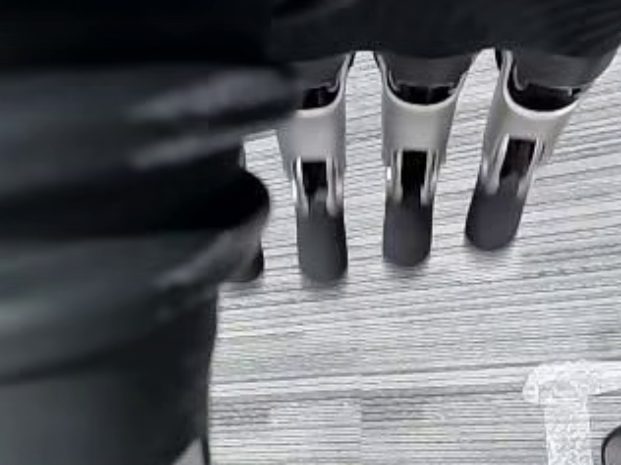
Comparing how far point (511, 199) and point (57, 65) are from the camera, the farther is point (511, 199).
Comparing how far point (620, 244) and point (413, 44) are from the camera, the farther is point (620, 244).
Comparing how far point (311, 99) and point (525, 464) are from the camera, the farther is point (525, 464).
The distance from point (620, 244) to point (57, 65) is 56.4cm.
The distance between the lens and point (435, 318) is 58.1cm.
